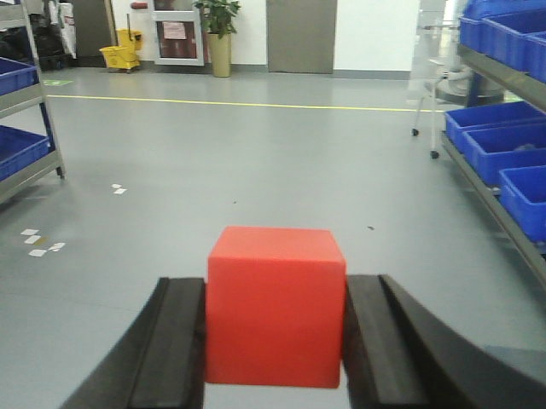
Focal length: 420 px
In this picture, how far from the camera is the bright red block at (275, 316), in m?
0.105 m
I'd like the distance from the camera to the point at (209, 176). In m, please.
2.596 m
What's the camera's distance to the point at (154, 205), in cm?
225.9 cm
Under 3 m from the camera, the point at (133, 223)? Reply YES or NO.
YES
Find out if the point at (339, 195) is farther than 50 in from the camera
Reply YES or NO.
YES
